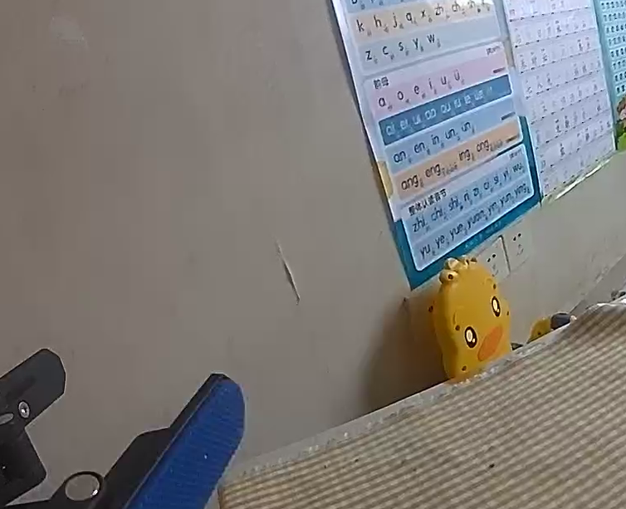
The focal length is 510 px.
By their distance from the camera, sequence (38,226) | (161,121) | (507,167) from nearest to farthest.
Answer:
(38,226)
(161,121)
(507,167)

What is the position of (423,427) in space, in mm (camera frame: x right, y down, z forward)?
(102, 169, 470)

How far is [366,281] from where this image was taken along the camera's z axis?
0.805 metres

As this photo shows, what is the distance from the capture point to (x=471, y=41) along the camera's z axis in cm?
84.3

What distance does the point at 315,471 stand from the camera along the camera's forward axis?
0.470m

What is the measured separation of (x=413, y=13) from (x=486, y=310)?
52.7 cm

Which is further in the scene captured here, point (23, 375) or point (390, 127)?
point (390, 127)

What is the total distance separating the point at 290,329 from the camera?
746 mm

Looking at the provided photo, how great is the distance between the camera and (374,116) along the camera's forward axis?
766 millimetres

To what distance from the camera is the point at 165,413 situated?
66.0 cm

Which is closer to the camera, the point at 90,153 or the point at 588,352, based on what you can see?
the point at 588,352

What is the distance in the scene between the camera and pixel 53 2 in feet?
1.651

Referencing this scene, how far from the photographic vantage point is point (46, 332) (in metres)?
0.567

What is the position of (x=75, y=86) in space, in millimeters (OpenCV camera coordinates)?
(-294, -189, 542)

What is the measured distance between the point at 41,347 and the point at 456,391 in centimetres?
49.3

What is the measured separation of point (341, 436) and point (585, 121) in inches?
38.78

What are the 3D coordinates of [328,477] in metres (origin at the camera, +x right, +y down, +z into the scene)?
(0.005, 0.210, 0.455)

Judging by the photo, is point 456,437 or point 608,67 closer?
point 456,437

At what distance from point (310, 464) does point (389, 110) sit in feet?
1.776

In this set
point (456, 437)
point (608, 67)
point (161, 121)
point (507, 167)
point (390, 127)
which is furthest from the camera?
point (608, 67)

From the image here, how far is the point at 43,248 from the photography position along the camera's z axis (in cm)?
55.4

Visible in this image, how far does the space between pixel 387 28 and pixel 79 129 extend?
48.8 cm

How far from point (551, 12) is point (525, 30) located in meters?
0.121
